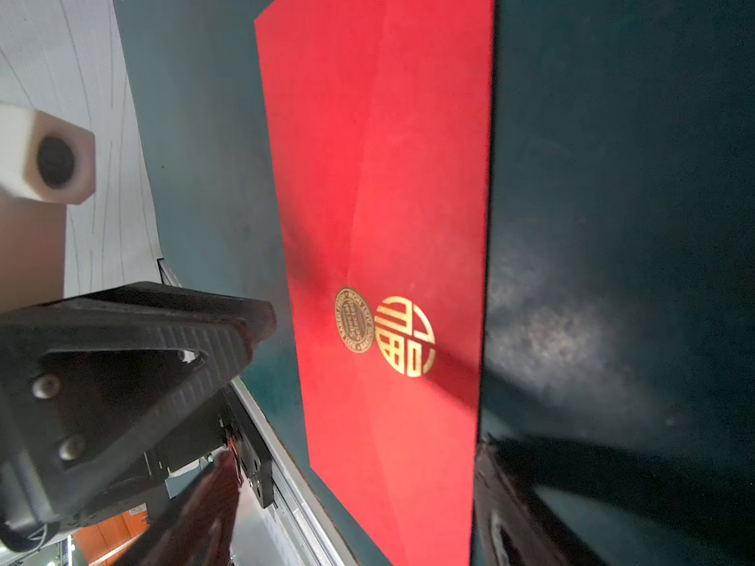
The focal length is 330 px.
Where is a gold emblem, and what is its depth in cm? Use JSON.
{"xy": [404, 342], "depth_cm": 11.1}
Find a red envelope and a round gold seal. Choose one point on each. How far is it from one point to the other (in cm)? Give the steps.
Red envelope: pixel (378, 73), depth ≈ 9.5 cm
Round gold seal: pixel (352, 312), depth ≈ 13.0 cm
Difference in the image plane ≈ 6.7 cm
Depth difference = 13.0 - 9.5 = 3.5 cm
Straight-line distance = sqrt(difference in the image plane^2 + depth difference^2) = sqrt(6.7^2 + 3.5^2) = 7.6 cm
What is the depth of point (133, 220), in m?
0.481
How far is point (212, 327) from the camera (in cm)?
11.5
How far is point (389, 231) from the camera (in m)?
0.105
